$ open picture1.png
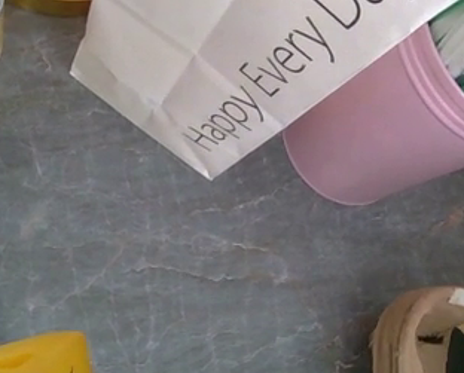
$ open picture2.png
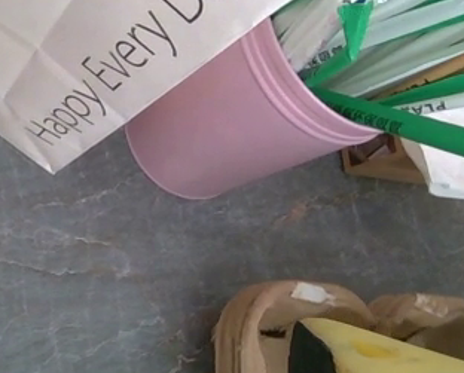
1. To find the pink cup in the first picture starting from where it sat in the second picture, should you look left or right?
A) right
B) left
A
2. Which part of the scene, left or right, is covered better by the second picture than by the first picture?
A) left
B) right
B
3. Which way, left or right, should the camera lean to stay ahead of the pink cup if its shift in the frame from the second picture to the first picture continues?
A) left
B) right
B
